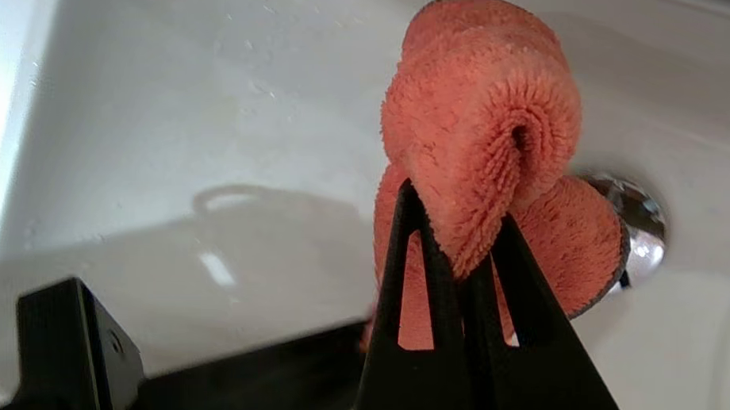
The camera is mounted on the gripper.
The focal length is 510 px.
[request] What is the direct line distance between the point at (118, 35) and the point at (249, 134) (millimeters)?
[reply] around 86 mm
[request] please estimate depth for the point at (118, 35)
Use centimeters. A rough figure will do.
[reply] around 29 cm
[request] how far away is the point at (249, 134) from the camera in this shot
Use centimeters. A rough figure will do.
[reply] around 32 cm
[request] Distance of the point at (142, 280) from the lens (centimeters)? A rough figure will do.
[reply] around 34 cm
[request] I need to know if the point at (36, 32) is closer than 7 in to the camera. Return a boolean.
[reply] false
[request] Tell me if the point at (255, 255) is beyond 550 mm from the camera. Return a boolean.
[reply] false
